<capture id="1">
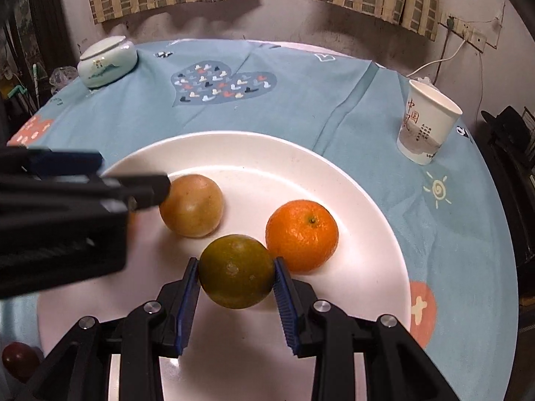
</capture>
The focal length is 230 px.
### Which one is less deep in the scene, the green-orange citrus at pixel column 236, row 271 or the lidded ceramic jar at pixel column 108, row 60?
The green-orange citrus, by the look of it.

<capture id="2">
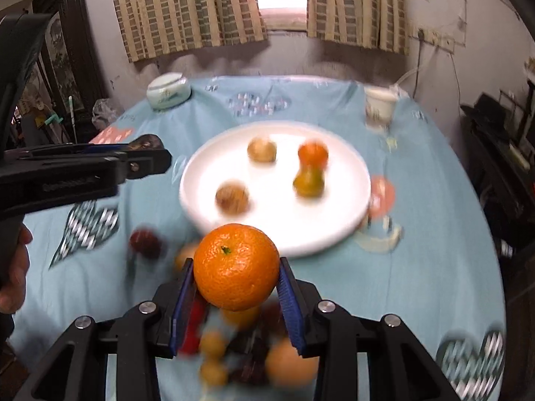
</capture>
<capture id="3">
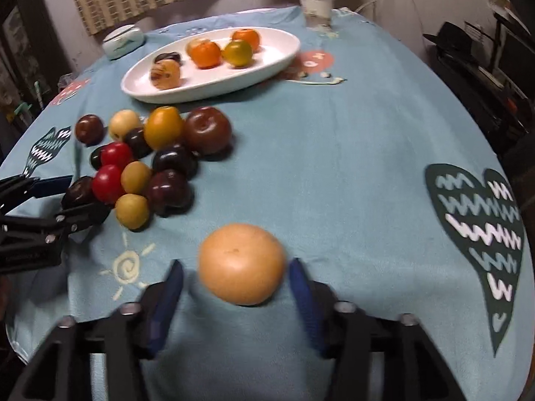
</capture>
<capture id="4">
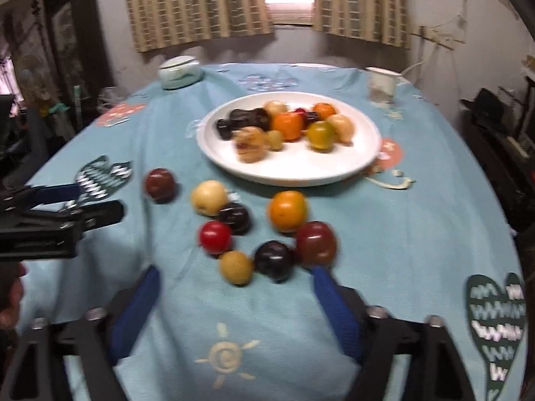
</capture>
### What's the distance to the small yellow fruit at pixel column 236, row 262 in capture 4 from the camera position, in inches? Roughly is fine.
Looks like 7 inches.

